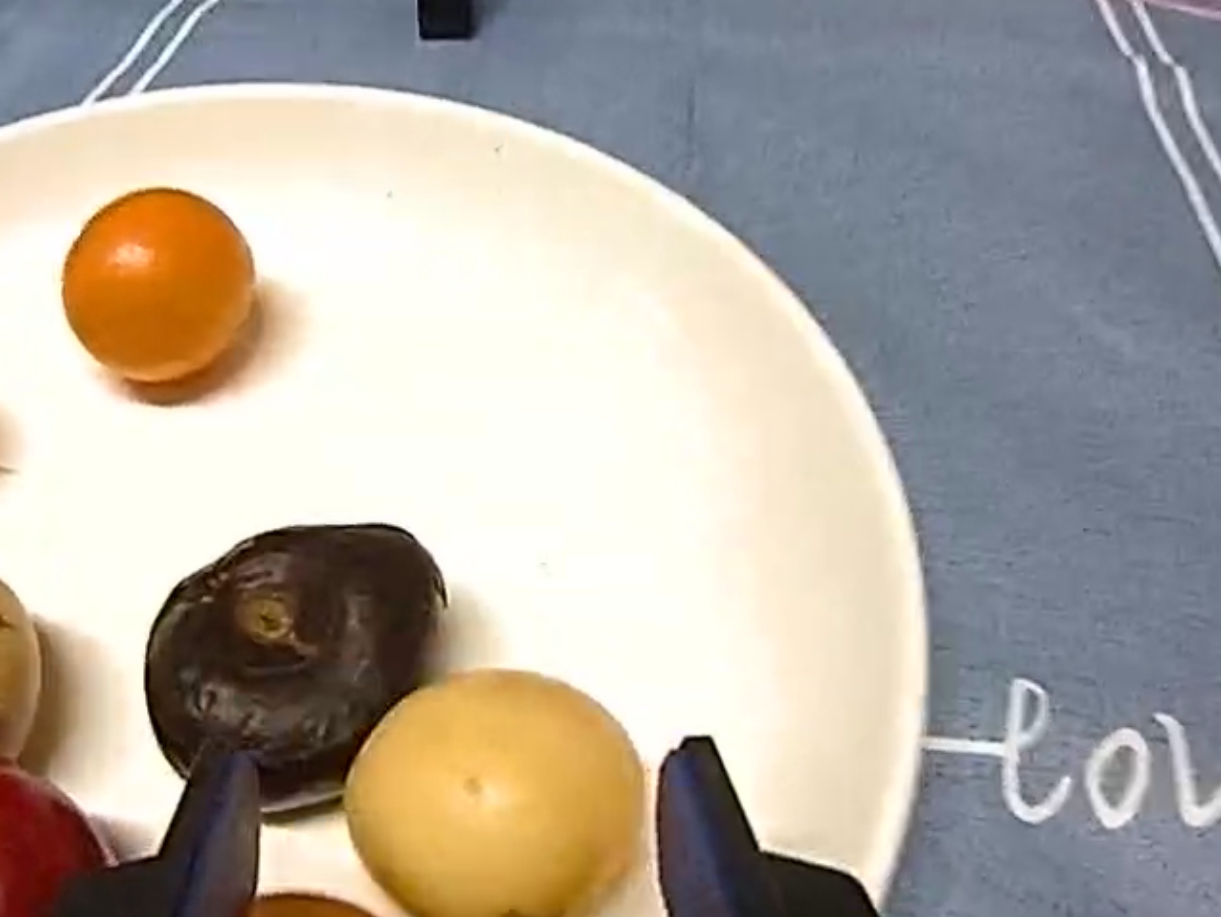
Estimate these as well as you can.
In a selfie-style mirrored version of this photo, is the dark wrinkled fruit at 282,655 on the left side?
No
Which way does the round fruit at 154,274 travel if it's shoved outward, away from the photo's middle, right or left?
Left
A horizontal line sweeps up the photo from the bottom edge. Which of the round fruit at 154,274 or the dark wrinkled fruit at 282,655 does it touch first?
The dark wrinkled fruit
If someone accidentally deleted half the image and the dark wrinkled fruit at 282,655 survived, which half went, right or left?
Right
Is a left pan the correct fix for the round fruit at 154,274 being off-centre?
Yes
